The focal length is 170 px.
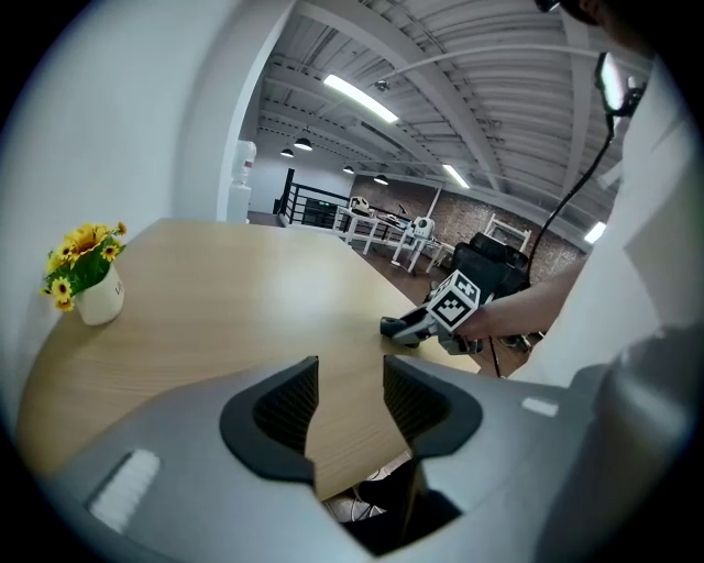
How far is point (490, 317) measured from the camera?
0.203 metres

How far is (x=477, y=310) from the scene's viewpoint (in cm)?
21.7

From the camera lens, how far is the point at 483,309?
0.214m

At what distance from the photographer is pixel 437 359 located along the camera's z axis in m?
0.296

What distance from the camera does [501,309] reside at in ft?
0.651
